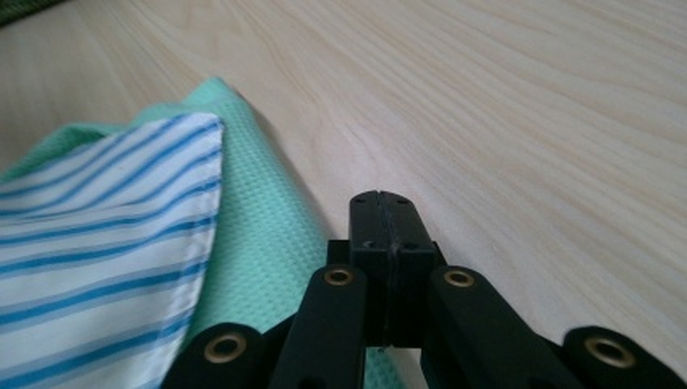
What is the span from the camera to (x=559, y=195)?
0.134m

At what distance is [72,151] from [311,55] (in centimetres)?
12.6

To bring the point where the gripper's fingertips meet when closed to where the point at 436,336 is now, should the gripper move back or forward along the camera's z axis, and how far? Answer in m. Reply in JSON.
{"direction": "back", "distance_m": 0.046}

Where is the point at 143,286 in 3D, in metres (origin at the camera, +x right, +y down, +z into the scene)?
(-0.052, 0.024, 0.092)

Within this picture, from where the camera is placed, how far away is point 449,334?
0.190 feet

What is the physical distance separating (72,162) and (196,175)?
8.4 cm

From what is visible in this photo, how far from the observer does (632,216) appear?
0.127 m

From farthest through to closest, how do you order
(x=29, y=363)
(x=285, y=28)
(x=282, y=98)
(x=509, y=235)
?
1. (x=285, y=28)
2. (x=282, y=98)
3. (x=509, y=235)
4. (x=29, y=363)

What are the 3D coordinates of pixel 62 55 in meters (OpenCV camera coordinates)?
(-0.176, -0.087, 0.220)

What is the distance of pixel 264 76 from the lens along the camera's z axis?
18.6 centimetres

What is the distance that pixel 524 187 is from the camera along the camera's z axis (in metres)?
0.137

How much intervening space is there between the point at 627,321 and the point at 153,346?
139 mm

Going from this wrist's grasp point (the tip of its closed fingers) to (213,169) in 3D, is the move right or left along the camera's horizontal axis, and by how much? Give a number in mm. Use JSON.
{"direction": "left", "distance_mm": 53}

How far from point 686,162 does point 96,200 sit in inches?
9.30

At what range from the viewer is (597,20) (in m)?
0.179

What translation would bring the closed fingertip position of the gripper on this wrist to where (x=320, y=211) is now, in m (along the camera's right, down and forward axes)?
(-0.018, 0.000, 0.030)

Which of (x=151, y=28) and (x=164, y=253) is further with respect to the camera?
(x=151, y=28)

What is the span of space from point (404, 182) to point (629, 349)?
98 mm

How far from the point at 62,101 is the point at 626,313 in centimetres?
27.8

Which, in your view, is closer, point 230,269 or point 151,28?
point 230,269

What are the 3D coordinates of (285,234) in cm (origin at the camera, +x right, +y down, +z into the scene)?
(-1.6, 1.1, 10.1)

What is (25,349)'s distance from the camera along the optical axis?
87mm

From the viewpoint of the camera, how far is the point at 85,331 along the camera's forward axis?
8.6 centimetres

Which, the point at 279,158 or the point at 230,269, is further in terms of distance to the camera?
the point at 279,158

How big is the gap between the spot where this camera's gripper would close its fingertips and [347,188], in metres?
0.036

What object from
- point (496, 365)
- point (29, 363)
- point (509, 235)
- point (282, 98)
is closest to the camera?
point (496, 365)

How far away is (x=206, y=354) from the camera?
0.175 ft
